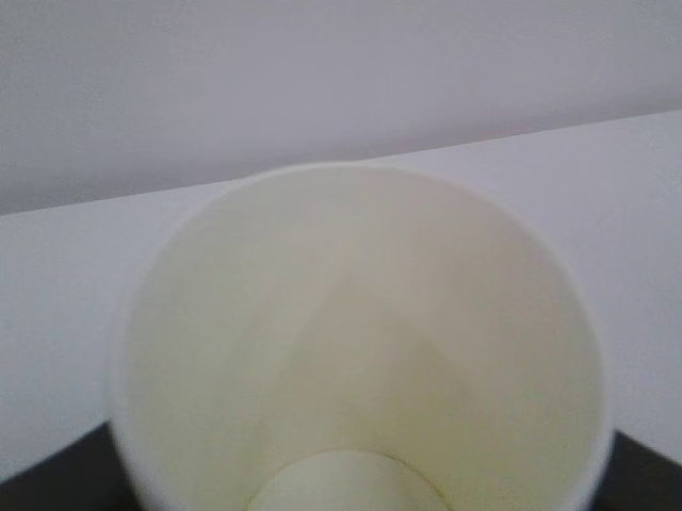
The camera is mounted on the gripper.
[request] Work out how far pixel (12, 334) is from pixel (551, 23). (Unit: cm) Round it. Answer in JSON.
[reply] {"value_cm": 32}
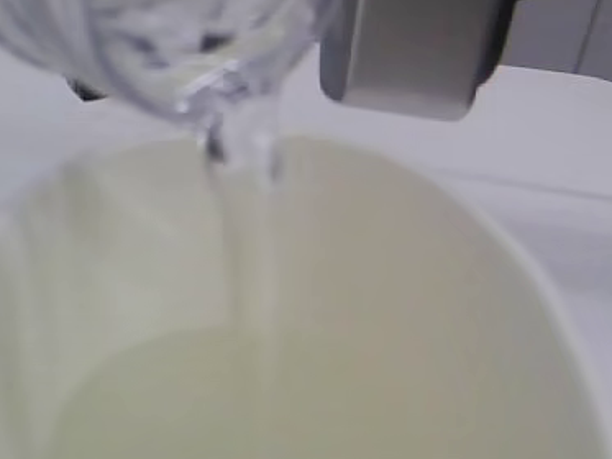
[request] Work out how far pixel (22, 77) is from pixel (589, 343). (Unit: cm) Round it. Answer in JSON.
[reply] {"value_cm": 34}
